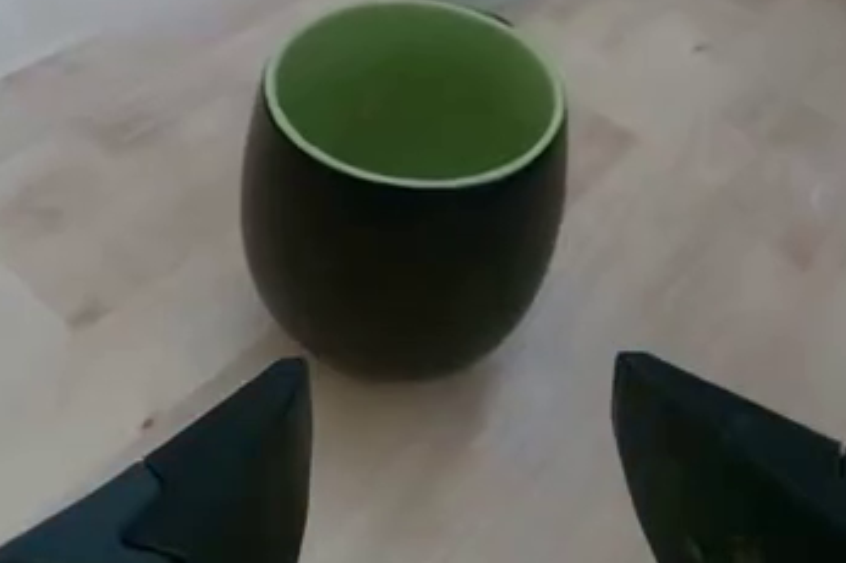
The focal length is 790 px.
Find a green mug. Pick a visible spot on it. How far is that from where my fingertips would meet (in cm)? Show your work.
Where the fingertips would meet: pixel (457, 380), depth ~ 11.0 cm
Green mug: pixel (408, 132), depth ~ 26.9 cm
Ahead = object depth - fingertip depth = 26.9 - 11.0 = 15.9 cm
Right of the fingertips ~ -0.2 cm
Down from the fingertips ~ -5.6 cm
Straight-line distance = sqrt(ahead**2 + right**2 + down**2) = sqrt(15.9**2 + (-0.2)**2 + (-5.6)**2) = 16.9 cm
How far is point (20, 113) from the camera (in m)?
0.35
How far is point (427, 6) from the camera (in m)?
0.25
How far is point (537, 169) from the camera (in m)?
0.21
